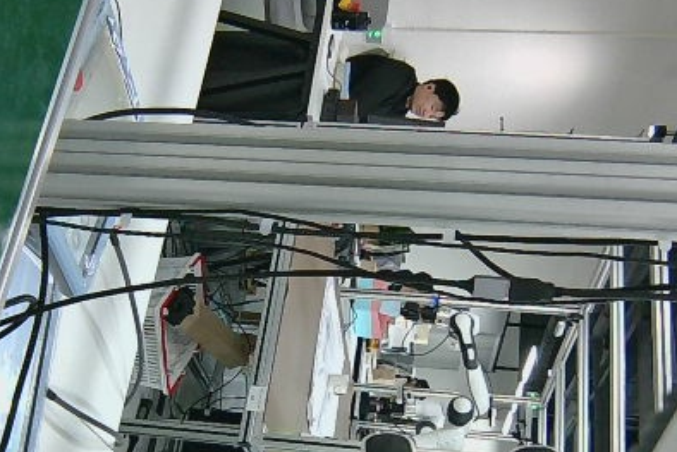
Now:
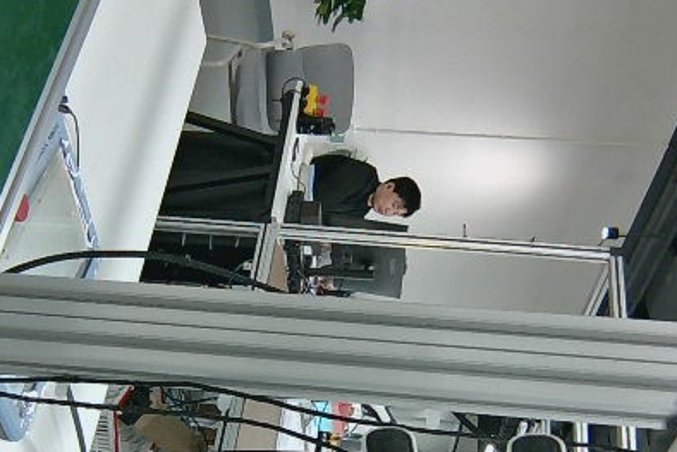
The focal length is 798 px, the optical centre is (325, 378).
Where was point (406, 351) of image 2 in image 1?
[427, 174]
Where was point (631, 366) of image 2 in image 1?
[627, 181]
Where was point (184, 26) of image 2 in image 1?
out of view
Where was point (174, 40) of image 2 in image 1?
out of view
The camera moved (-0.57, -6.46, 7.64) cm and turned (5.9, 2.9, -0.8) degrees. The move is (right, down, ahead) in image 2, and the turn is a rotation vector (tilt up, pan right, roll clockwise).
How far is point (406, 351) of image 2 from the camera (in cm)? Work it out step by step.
Match in image 1: (427, 174)
Lens distortion: small
With the camera's turn undone = (427, 174) rotated by (-5.9, -2.9, 0.8) degrees = (387, 262)
Shift in y = 262 - 351 = -89 px
Pixels from centre = 262 - 378 = -116 px
Depth = (focal length · move down - pixels from centre · move ahead) / shift = (798 · (-6.46) - (-116) · 7.64) / (-89) = (-5155.08 - (-886.24)) / (-89) = -4268.84 / (-89) = 48.0 cm
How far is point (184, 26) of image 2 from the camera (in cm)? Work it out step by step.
Match in image 1: out of view, so can't triangulate
Estimated depth ≈ 148.5 cm
